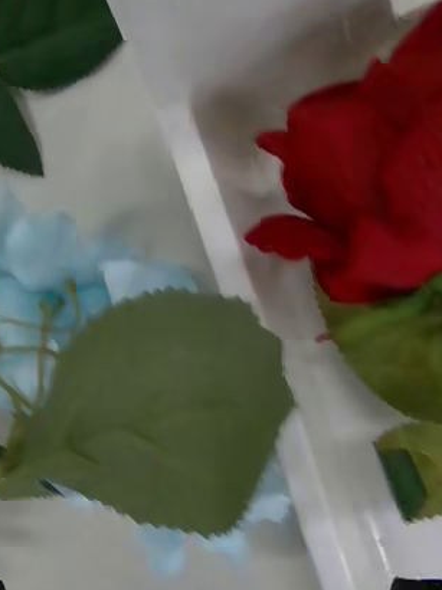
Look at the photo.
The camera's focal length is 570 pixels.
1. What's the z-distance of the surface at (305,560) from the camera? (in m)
I'd say 0.251 m.
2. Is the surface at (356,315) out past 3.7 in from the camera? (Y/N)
Y.
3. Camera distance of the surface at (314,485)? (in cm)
The camera is 20.7 cm from the surface at (314,485).
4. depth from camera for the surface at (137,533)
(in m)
About 0.279 m.
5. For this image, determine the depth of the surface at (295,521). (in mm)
Around 250 mm.
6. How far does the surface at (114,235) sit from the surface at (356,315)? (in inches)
Somewhere around 4.6 in.
